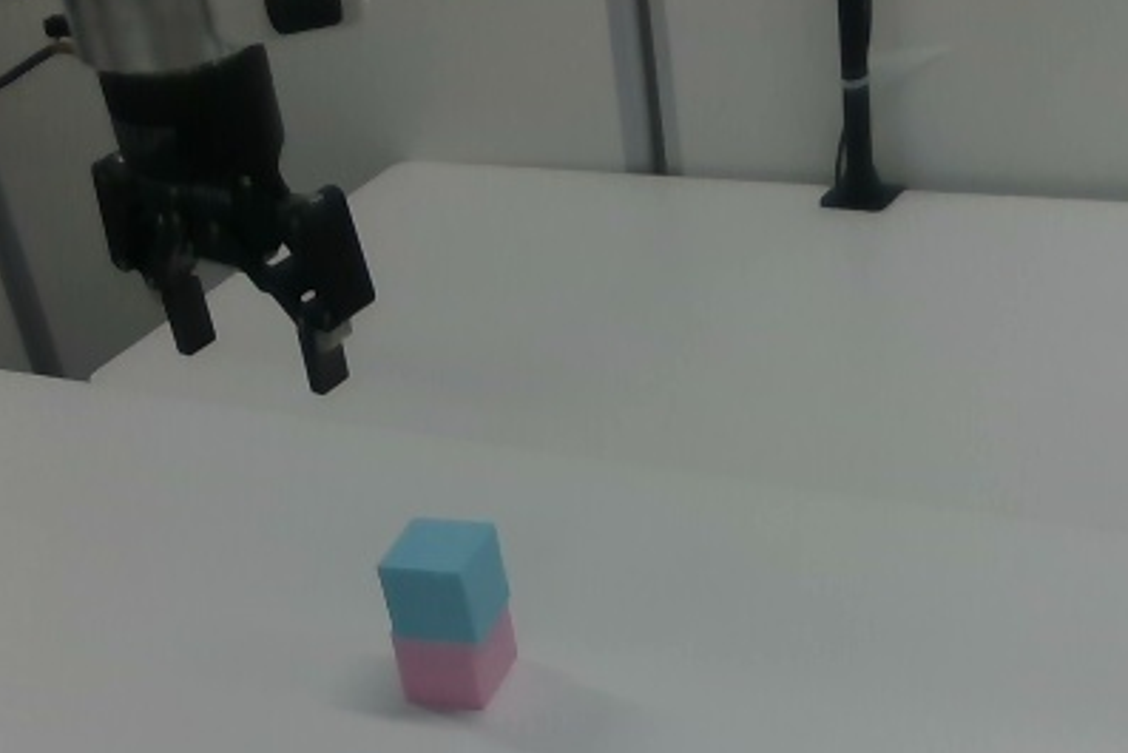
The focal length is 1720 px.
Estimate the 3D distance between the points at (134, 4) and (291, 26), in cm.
6.6
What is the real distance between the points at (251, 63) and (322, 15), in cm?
4.3
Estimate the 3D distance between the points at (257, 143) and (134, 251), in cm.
12.0
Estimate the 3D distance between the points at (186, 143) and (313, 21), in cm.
7.8
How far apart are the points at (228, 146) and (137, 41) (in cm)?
6.1
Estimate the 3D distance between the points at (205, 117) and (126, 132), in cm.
4.0
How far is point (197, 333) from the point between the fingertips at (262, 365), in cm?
4.4
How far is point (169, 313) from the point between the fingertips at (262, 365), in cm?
5.5
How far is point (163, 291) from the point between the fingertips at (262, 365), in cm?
6.3
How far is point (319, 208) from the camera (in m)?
0.78
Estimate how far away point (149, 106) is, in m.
0.75
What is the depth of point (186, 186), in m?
0.78
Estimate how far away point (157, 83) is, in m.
0.77
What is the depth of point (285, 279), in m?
0.81
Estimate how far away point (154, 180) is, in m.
0.78
